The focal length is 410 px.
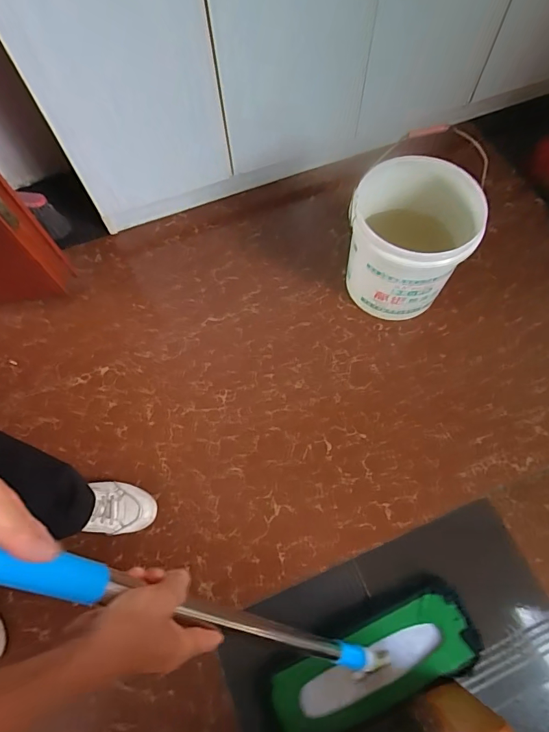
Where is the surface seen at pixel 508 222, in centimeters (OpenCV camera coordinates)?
(64.7, -39.8, 114.1)

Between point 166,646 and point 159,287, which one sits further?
point 159,287

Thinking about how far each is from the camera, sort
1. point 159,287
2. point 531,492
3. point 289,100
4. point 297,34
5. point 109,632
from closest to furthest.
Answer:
point 109,632 → point 297,34 → point 531,492 → point 289,100 → point 159,287

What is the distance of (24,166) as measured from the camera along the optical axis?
1.162 meters

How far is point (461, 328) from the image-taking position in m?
0.991

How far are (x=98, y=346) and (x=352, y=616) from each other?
809 millimetres

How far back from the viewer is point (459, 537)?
0.824 m

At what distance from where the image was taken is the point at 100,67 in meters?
0.758

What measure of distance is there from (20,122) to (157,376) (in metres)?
0.728

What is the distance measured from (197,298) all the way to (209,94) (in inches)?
17.64

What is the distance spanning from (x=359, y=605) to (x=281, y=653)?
0.160 metres

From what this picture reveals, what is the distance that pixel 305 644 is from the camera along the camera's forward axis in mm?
519

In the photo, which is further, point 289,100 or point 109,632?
point 289,100

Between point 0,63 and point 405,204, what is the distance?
92.5cm

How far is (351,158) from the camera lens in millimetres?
1222

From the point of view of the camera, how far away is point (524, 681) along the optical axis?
0.690m

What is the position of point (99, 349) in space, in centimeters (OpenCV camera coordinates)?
(-42.6, -4.0, 100.5)

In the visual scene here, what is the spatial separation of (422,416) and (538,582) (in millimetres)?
358

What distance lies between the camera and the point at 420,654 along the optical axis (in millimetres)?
698

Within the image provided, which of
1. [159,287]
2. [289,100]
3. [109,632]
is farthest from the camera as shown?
[159,287]

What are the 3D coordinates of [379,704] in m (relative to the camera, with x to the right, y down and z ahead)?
(0.172, 0.557, 0.679)

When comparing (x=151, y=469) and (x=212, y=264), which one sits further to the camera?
(x=212, y=264)

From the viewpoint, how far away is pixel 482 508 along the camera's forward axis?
32.32 inches
